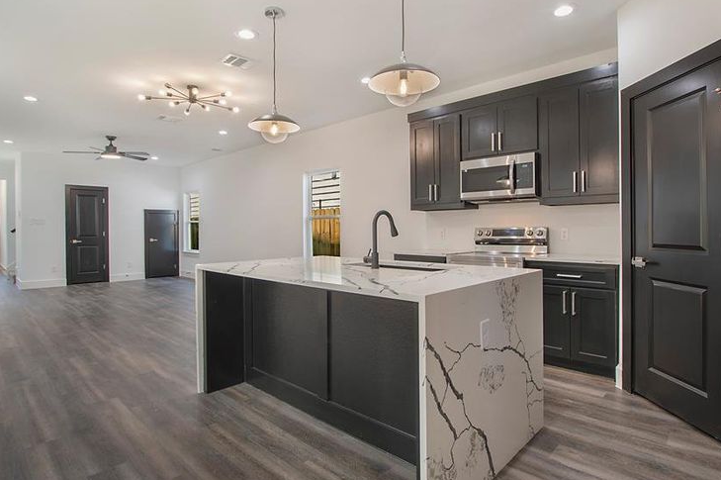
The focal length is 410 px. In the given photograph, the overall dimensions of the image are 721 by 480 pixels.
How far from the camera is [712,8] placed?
7.36ft

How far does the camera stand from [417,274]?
7.65 feet

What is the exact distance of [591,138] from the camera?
3.46 metres

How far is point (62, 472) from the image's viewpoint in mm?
2058

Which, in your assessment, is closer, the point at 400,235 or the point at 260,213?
the point at 400,235

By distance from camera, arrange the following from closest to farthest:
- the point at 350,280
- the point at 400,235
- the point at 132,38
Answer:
the point at 350,280 → the point at 132,38 → the point at 400,235

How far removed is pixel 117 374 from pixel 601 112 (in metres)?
4.62

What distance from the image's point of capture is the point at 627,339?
2.94 meters

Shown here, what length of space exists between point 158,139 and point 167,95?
2.80 meters

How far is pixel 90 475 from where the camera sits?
2.03m

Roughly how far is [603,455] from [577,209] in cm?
242

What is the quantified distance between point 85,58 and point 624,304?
506 centimetres

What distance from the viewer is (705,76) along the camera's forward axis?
2.27m

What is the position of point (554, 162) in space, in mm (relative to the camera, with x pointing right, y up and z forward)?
(1797, 717, 3717)

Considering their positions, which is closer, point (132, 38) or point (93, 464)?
point (93, 464)

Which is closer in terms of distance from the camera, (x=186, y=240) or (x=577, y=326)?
(x=577, y=326)

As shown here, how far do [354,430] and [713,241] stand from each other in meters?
2.28

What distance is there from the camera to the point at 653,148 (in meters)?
2.68

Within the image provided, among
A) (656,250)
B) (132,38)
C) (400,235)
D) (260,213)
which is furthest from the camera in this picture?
(260,213)

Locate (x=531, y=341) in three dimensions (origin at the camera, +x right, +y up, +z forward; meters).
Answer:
(0.98, -0.58, 2.32)

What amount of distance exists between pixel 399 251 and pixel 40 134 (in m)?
6.26

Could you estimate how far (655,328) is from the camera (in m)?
2.70

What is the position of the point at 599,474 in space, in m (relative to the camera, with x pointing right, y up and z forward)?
(1.16, -1.13, 1.99)
